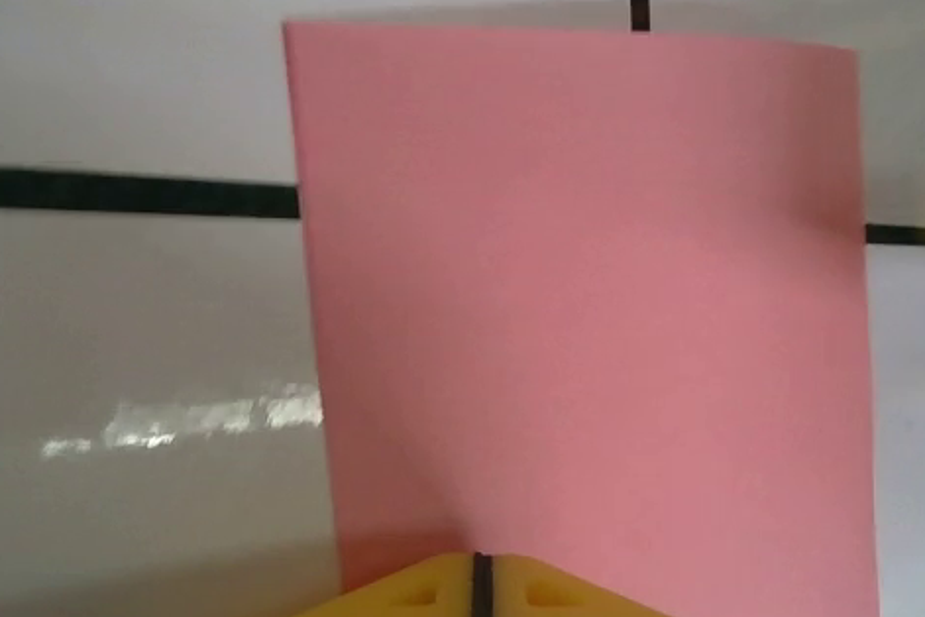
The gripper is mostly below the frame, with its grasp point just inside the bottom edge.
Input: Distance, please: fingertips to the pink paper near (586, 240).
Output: About 49 millimetres.
